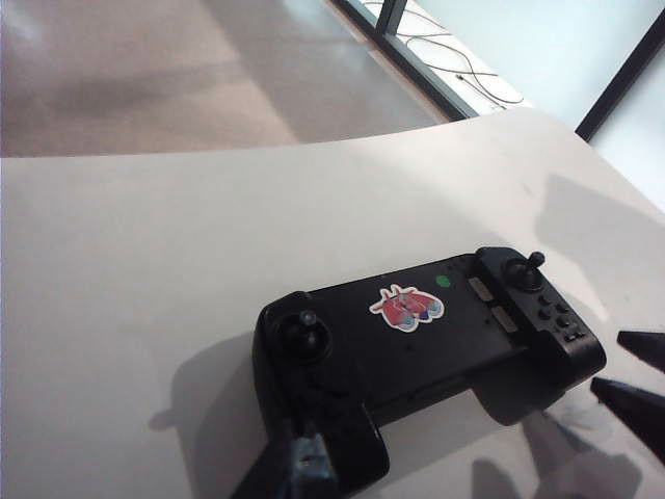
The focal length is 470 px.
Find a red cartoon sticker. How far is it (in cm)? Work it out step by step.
Position in the image: (407, 307)
Opposite edges: (381, 298), (432, 319)
Apparent span = sqrt((432 - 381)**2 + (319 - 298)**2) = 55 px
True span ~ 3.6 cm
Distance = focal length * true span / apparent span = 470 * 3.6 / 55 = 30.8 cm
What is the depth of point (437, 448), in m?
0.282
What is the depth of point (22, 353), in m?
0.250
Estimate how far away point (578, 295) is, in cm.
40.9
